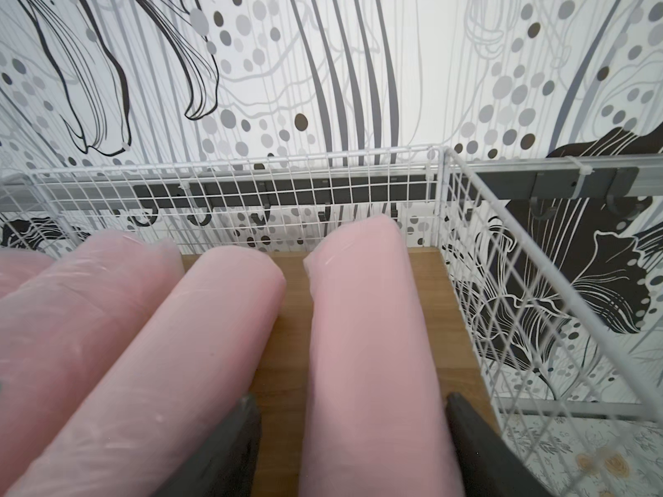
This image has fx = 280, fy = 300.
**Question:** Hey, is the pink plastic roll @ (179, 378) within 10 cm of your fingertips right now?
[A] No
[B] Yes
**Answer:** B

